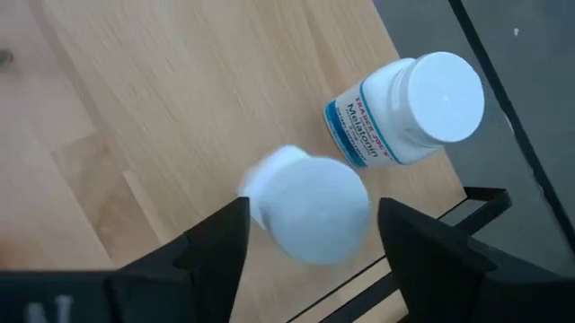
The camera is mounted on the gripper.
1. Before the grasp: does the white bottle at (x=410, y=110) fit within a 1 inch grip aperture? (yes/no)
No.
2. The white bottle at (x=410, y=110), length end to end? No need to be exact. Don't use digits.
Three inches.
3. When you look at this picture and think about how far things are from the camera, which would you say is nearer, the white bottle at (x=410, y=110) or the blue-edged label?
The white bottle.
